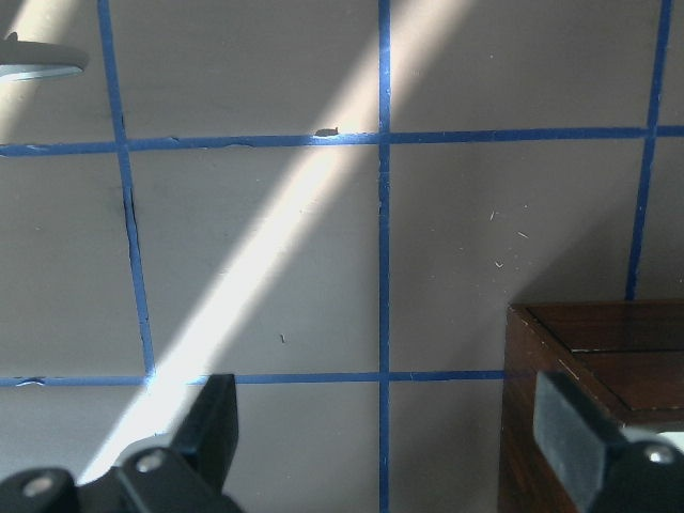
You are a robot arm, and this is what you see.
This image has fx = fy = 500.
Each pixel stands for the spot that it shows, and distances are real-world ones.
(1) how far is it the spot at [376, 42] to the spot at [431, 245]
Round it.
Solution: approximately 19 cm
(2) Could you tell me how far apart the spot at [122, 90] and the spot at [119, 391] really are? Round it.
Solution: approximately 30 cm
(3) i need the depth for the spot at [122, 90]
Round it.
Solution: approximately 44 cm
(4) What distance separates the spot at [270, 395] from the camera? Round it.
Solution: approximately 51 cm
